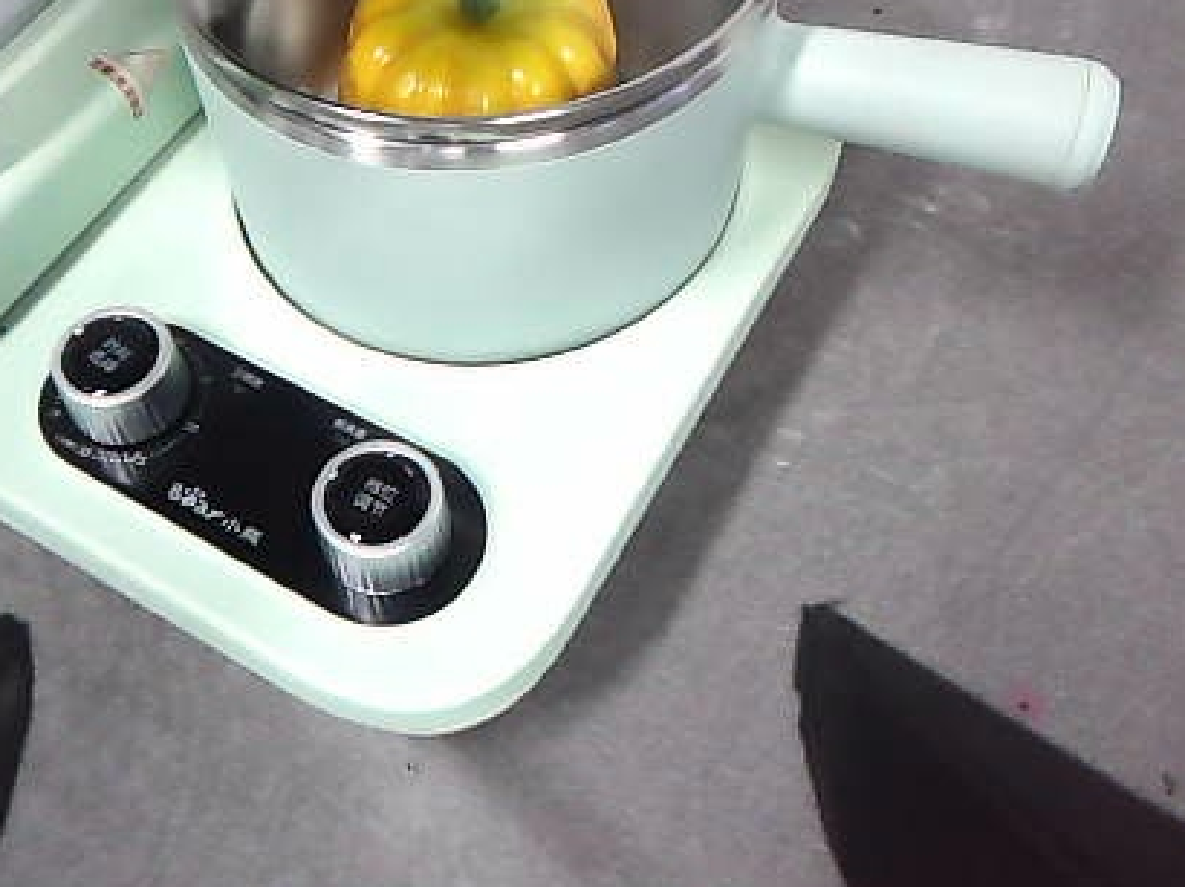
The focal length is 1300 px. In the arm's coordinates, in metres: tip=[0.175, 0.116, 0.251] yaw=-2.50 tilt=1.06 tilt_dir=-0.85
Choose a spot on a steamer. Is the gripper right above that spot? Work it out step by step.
Steamer: pixel (501, 247)
Where the gripper would land: below the image
Offset right in the image ≈ 0.005 m
Offset up in the image ≈ 0.164 m
Image right, in the arm's axes = (cos(yaw), sin(yaw)) = (cos(-2.50), sin(-2.50)) = (-0.801, -0.598)
Image up, in the arm's axes = (-sin(yaw), cos(yaw)) = (0.598, -0.801)
Move = offset right × image right + offset up × image up = 0.005 × (-0.801, -0.598) + 0.164 × (0.598, -0.801) = (0.094, -0.134) m
Target = tip + move = (0.175, 0.116) + (0.094, -0.134) = (0.269, -0.018) m
Distance to move = √(0.094² + (-0.134)²) = 0.164 m
Lined up (within 0.02 m)? 0.164 ≥ 0.02, so no
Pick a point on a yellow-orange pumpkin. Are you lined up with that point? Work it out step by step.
Yellow-orange pumpkin: pixel (478, 39)
Where the gripper would land: below the image
Offset right in the image ≈ 0.002 m
Offset up in the image ≈ 0.235 m
Image right, in the arm's axes = (cos(yaw), sin(yaw)) = (cos(-2.50), sin(-2.50)) = (-0.801, -0.598)
Image up, in the arm's axes = (-sin(yaw), cos(yaw)) = (0.598, -0.801)
Move = offset right × image right + offset up × image up = 0.002 × (-0.801, -0.598) + 0.235 × (0.598, -0.801) = (0.139, -0.189) m
Target = tip + move = (0.175, 0.116) + (0.139, -0.189) = (0.314, -0.073) m
Distance to move = √(0.139² + (-0.189)²) = 0.235 m
Lined up (within 0.02 m)? 0.235 ≥ 0.02, so no
